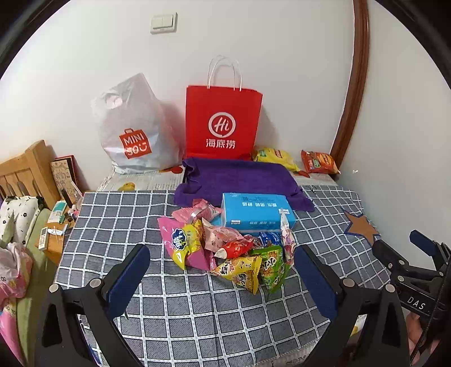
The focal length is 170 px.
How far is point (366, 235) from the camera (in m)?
0.38
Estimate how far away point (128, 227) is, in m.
0.35
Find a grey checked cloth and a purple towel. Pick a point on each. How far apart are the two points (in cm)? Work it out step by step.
Grey checked cloth: at (198, 310), depth ≈ 23.5 cm
Purple towel: at (239, 181), depth ≈ 54.3 cm
Gap across the image ≈ 25.0 cm
Depth gap = 54.3 − 23.5 = 30.8 cm
Straight-line distance = √(gap across the image² + depth gap²) = √(25.0² + 30.8²) = 39.7 cm
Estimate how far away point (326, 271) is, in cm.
7.2
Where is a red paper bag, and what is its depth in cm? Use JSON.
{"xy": [223, 124], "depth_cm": 51.1}
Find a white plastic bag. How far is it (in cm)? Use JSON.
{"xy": [135, 133], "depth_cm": 44.1}
